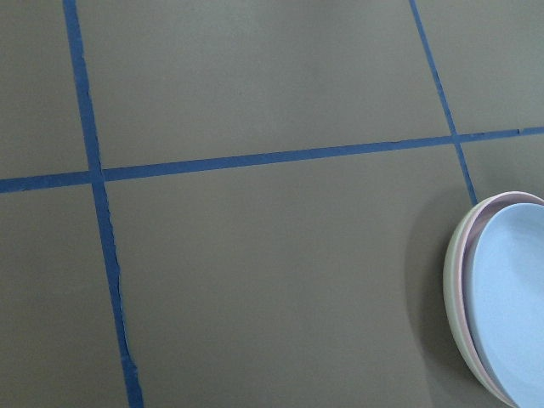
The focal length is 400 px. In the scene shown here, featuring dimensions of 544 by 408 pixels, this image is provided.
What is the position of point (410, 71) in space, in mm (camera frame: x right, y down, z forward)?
(165, -160, 471)

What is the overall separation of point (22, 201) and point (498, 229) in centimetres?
46.2

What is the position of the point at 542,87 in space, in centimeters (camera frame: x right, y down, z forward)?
(39.8, -17.6, 57.8)

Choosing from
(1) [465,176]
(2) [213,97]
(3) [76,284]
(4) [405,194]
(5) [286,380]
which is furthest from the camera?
(1) [465,176]

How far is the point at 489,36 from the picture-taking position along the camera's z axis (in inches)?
21.71

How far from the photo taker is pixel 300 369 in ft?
1.101

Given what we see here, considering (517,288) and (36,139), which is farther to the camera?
(517,288)

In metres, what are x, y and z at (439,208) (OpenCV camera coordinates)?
(0.186, 0.003, 0.441)

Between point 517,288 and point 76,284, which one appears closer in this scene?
point 76,284

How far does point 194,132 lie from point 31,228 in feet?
0.477

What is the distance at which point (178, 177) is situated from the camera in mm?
330

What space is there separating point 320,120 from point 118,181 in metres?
0.203

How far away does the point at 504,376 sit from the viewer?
40.6 centimetres

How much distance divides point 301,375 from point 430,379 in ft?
0.468

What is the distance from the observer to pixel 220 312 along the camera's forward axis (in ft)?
1.048

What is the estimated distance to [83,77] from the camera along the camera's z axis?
0.317 m

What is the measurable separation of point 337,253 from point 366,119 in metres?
0.153

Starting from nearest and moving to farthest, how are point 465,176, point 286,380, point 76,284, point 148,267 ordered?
1. point 76,284
2. point 148,267
3. point 286,380
4. point 465,176

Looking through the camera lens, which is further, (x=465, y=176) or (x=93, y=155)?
(x=465, y=176)

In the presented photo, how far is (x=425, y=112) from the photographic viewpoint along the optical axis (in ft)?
1.527

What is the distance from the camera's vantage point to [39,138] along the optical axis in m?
0.293

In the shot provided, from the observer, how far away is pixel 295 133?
1.265ft

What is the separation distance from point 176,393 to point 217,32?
0.315m
